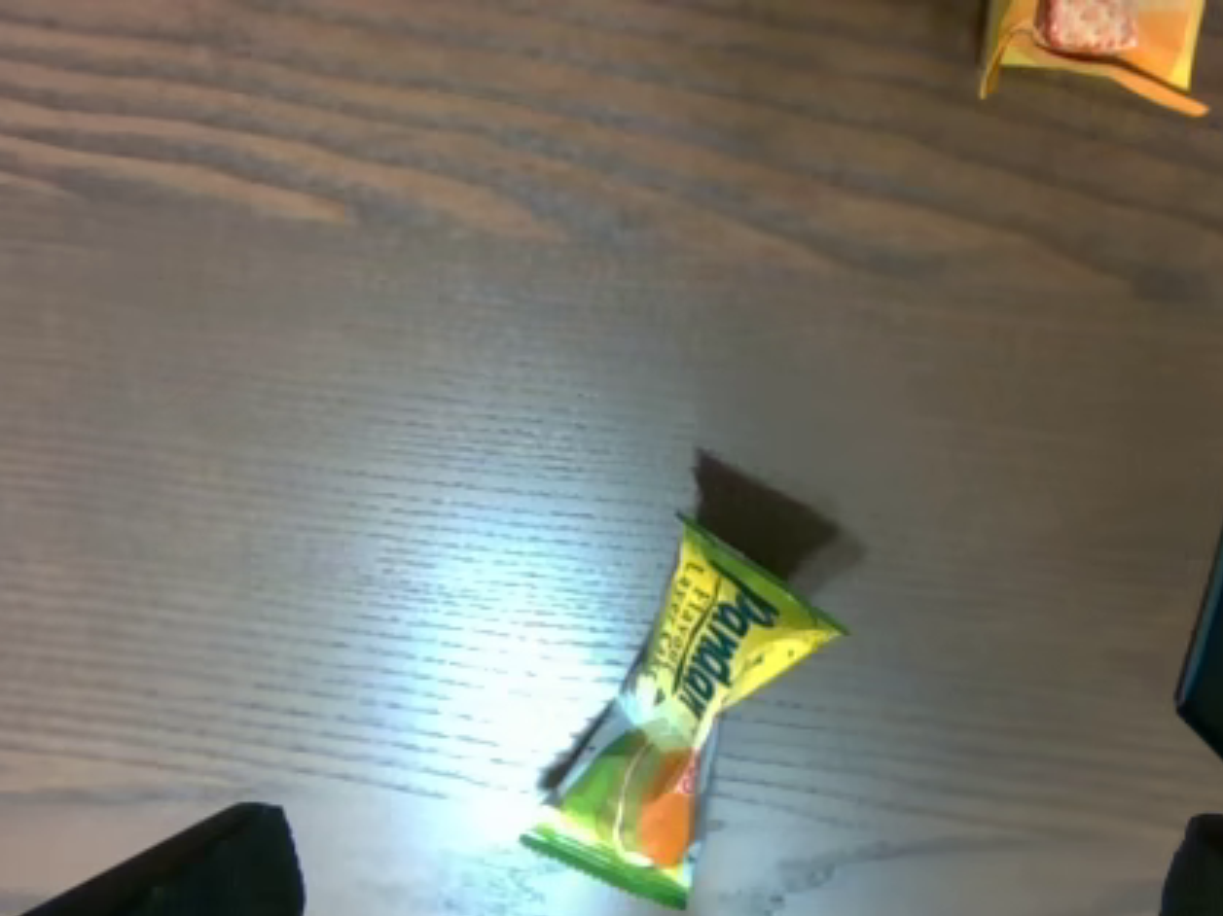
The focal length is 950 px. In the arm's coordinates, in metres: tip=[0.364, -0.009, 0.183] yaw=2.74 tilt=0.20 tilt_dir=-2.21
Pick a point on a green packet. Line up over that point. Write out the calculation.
Green packet: pixel (734, 631)
Going straight down, the gripper lands at: (690, 473)
Gap right in the image ≈ 0.011 m
Gap up in the image ≈ -0.037 m
Image right, in the arm's axes = (cos(yaw), sin(yaw)) = (cos(2.74), sin(2.74)) = (-0.920, 0.391)
Image up, in the arm's axes = (-sin(yaw), cos(yaw)) = (-0.391, -0.920)
Move = gap right × image right + gap up × image up = 0.011 × (-0.920, 0.391) + (-0.037) × (-0.391, -0.920) = (0.004, 0.038) m
New position = tip + move = (0.364, -0.009) + (0.004, 0.038) = (0.368, 0.029) m
Length of the move = √(0.004² + 0.038²) = 0.038 m
Lined up to begin with (within 0.02 m)? 0.038 ≥ 0.02, so no
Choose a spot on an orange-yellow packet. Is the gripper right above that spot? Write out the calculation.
Orange-yellow packet: pixel (1148, 68)
Going straight down, the gripper lands at: (690, 473)
Gap right in the image ≈ 0.113 m
Gap up in the image ≈ 0.108 m
Image right, in the arm's axes = (cos(yaw), sin(yaw)) = (cos(2.74), sin(2.74)) = (-0.920, 0.391)
Image up, in the arm's axes = (-sin(yaw), cos(yaw)) = (-0.391, -0.920)
Move = gap right × image right + gap up × image up = 0.113 × (-0.920, 0.391) + 0.108 × (-0.391, -0.920) = (-0.146, -0.055) m
New position = tip + move = (0.364, -0.009) + (-0.146, -0.055) = (0.218, -0.064) m
Length of the move = √((-0.146)² + (-0.055)²) = 0.156 m
Lined up (within 0.02 m)? 0.156 ≥ 0.02, so no
